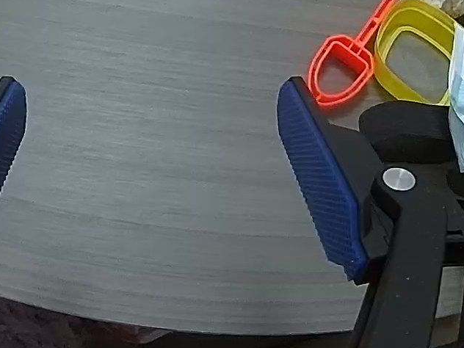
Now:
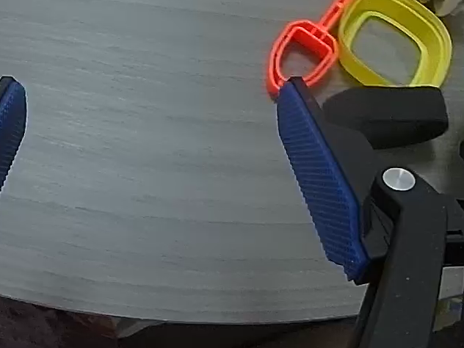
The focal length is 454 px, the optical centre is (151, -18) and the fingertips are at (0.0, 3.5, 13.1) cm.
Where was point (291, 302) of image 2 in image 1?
[302, 315]
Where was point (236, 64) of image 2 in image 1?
[269, 77]
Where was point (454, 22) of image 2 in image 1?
out of view
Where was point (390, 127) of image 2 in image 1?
[421, 142]
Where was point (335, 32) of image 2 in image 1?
[371, 47]
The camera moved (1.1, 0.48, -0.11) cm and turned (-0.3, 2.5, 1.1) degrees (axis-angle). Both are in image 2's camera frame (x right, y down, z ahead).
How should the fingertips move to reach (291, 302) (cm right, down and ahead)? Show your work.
Match in image 1: (302, 315)
Lens distortion: too large to triangulate
Depth by eye ~ 14.7 cm
Right of the camera ~ 5.9 cm
Down from the camera ~ 13.3 cm
From the fingertips = (right, down, depth) - fingertips = (5.9, 13.3, 14.7) - (0.0, 3.5, 13.1) = (5.9, 9.8, 1.6) cm
Would closing now pinch that exact spot? no
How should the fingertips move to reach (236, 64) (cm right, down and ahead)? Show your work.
Match in image 1: (269, 77)
Lens distortion: too large to triangulate
Depth by eye ~ 22.9 cm
Right of the camera ~ 4.4 cm
Down from the camera ~ 4.3 cm
From the fingertips = (right, down, depth) - fingertips = (4.4, 4.3, 22.9) - (0.0, 3.5, 13.1) = (4.4, 0.8, 9.8) cm
Would closing now pinch that exact spot? no
